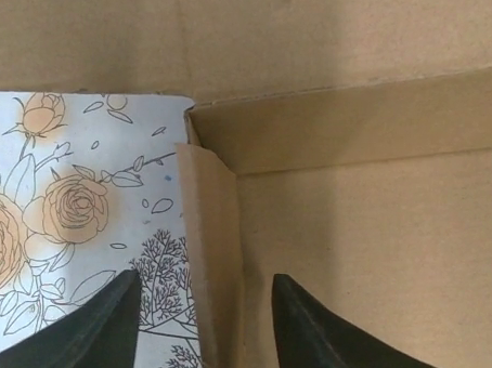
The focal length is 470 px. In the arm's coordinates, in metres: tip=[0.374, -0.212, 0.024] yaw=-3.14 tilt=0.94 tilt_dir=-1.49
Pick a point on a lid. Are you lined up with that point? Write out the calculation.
Lid: at (208, 30)
Where the gripper would land, going straight down: (209, 284)
Gap right in the image ≈ 0.005 m
Gap up in the image ≈ 0.059 m
Image right, in the arm's axes = (cos(yaw), sin(yaw)) = (cos(-3.14), sin(-3.14)) = (-1.000, -0.002)
Image up, in the arm's axes = (-sin(yaw), cos(yaw)) = (0.002, -1.000)
Move = gap right · image right + gap up · image up = 0.005 · (-1.000, -0.002) + 0.059 · (0.002, -1.000) = (-0.005, -0.059) m
New position = tip + move = (0.374, -0.212) + (-0.005, -0.059) = (0.369, -0.271) m
Length of the move = √((-0.005)² + (-0.059)²) = 0.059 m
Lined up (within 0.02 m)? 0.059 ≥ 0.02, so no
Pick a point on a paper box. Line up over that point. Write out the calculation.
Paper box: at (431, 117)
Where the gripper would land, going straight down: (209, 284)
Gap right in the image ≈ 0.062 m
Gap up in the image ≈ 0.047 m
Image right, in the arm's axes = (cos(yaw), sin(yaw)) = (cos(-3.14), sin(-3.14)) = (-1.000, -0.002)
Image up, in the arm's axes = (-sin(yaw), cos(yaw)) = (0.002, -1.000)
Move = gap right · image right + gap up · image up = 0.062 · (-1.000, -0.002) + 0.047 · (0.002, -1.000) = (-0.062, -0.047) m
New position = tip + move = (0.374, -0.212) + (-0.062, -0.047) = (0.312, -0.259) m
Length of the move = √((-0.062)² + (-0.047)²) = 0.078 m
Lined up before moving (within 0.02 m)? 0.078 ≥ 0.02, so no
